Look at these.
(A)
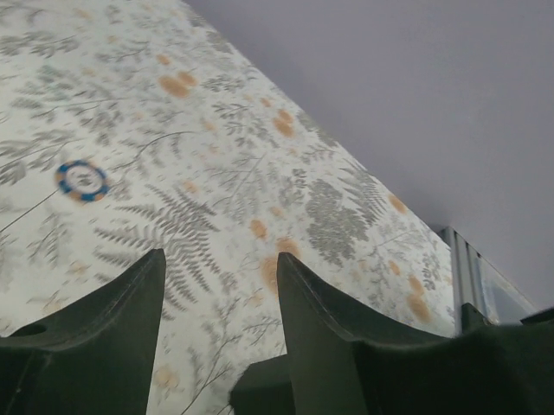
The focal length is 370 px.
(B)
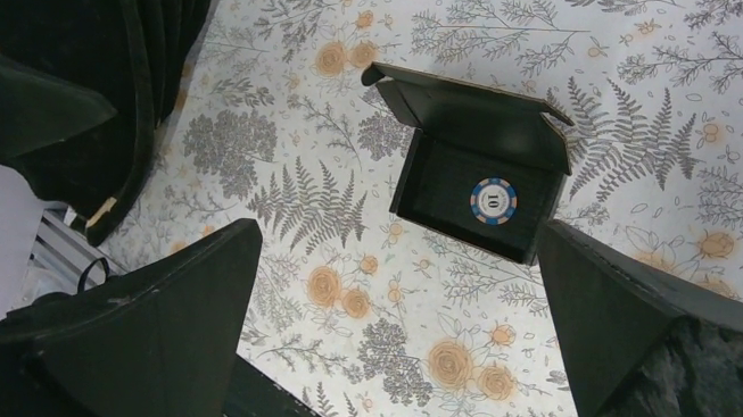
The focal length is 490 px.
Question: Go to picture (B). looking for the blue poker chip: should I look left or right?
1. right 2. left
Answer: 1

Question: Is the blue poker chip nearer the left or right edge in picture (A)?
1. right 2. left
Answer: 2

